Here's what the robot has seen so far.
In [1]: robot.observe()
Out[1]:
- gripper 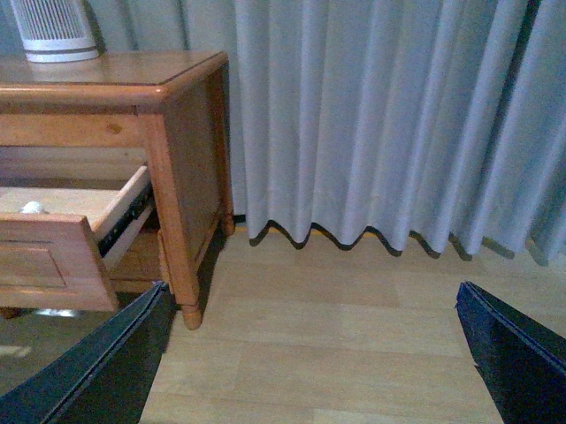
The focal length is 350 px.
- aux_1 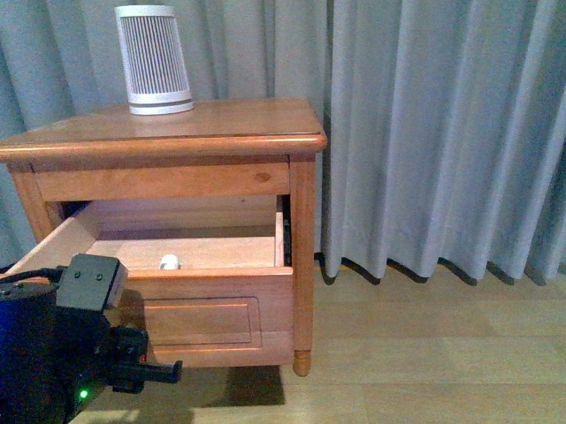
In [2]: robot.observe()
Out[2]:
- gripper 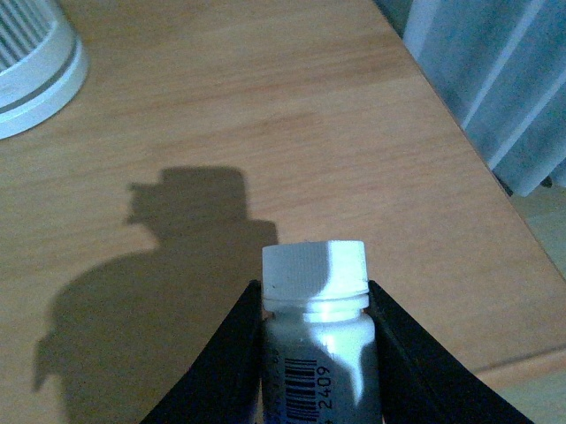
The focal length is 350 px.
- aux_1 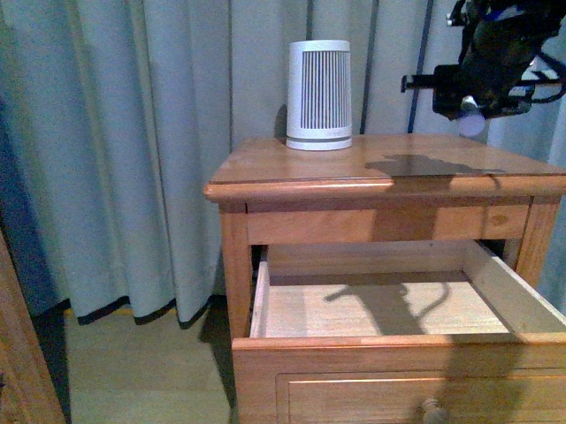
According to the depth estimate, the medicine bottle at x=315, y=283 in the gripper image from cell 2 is 79 mm from the camera.
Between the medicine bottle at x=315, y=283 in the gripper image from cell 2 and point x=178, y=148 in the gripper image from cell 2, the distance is 176 mm.
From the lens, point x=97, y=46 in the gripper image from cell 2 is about 284 mm away.
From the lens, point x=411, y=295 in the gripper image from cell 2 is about 177 mm away.
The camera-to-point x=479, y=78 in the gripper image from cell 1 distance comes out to 720 mm.
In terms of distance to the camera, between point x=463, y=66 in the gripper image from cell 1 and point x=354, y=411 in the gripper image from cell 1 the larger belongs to point x=463, y=66 in the gripper image from cell 1.
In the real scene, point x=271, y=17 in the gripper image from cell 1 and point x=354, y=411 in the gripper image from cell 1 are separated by 792 mm, point to point.
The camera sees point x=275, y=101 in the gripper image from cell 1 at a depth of 834 mm.
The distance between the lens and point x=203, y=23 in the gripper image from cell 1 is 753 mm.
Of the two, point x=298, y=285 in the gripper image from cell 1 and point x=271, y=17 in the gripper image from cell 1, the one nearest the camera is point x=271, y=17 in the gripper image from cell 1.
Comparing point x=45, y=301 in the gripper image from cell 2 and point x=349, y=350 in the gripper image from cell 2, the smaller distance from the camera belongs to point x=349, y=350 in the gripper image from cell 2.
